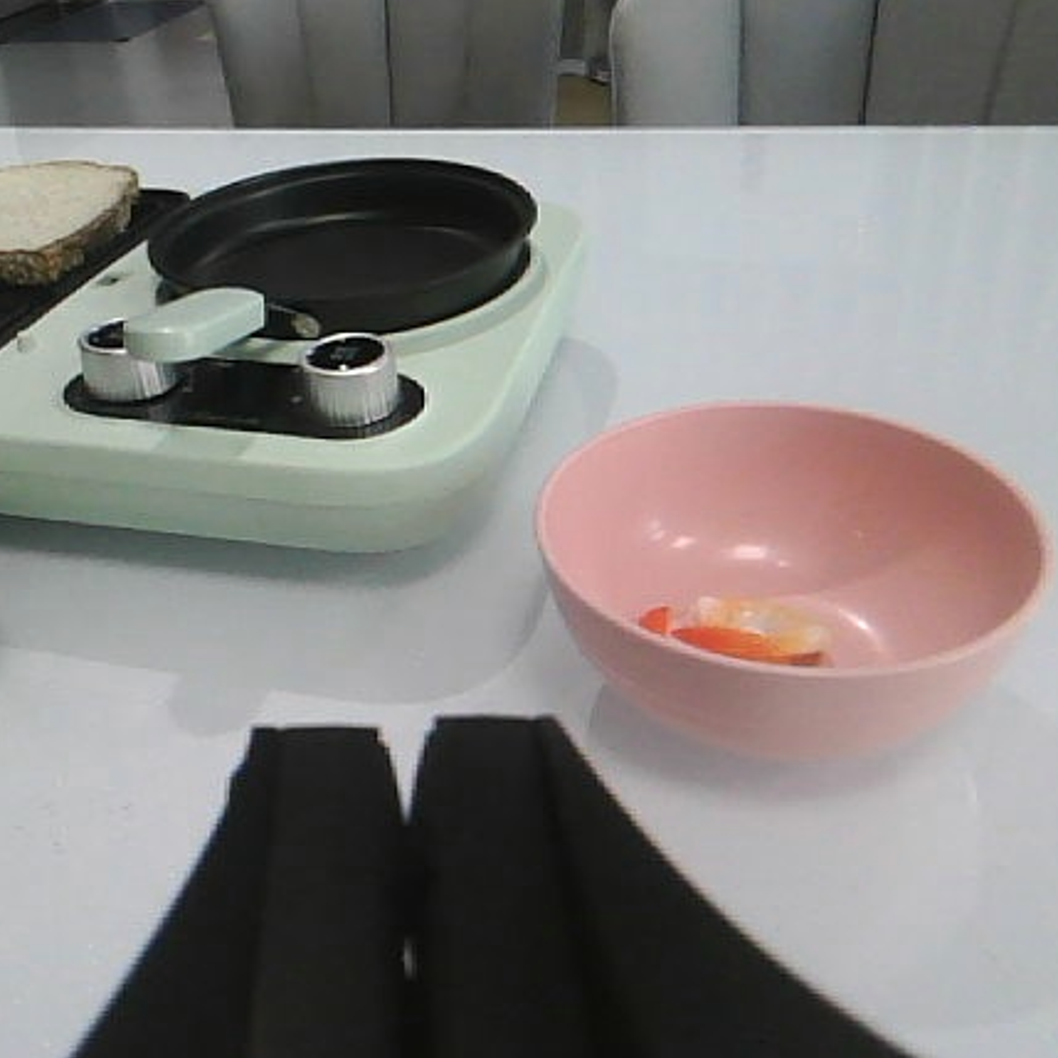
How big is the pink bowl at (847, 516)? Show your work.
Actual size ≈ 12.1 cm
Opposite edges: (551, 579), (1046, 579)
Size in the image = 1046 - 551 = 495 px
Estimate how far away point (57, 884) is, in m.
0.324
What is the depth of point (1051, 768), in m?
0.328
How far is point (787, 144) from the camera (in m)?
0.799
